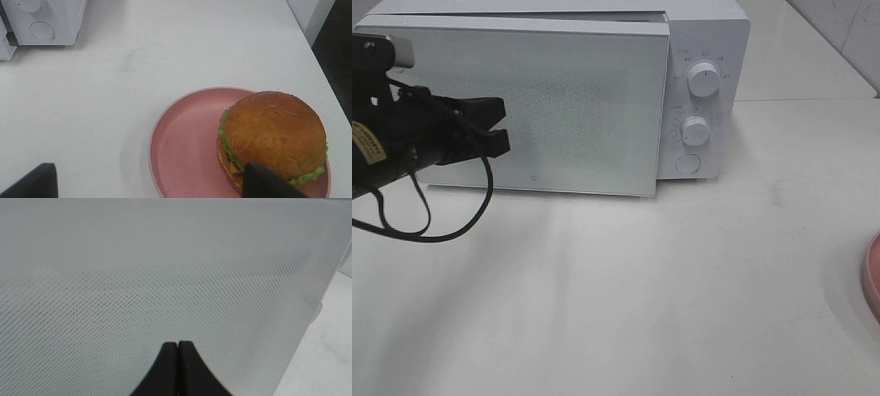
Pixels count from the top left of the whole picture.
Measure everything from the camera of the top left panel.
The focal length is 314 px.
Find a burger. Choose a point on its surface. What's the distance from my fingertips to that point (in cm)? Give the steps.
Where the fingertips would meet: pixel (151, 184), depth ≈ 12.0 cm
Burger: pixel (274, 134), depth ≈ 29.8 cm
Ahead = object depth − fingertip depth = 29.8 − 12.0 = 17.8 cm
Right of the fingertips ≈ 11.6 cm
Down from the fingertips ≈ -0.2 cm
Distance = √(ahead² + right² + down²) = √(17.8² + 11.6² + (-0.2)²) = 21.2 cm
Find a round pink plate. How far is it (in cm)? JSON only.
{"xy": [185, 153], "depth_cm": 39.0}
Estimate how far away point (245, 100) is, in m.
0.34
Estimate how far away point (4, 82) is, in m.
0.49
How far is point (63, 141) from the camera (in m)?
0.41
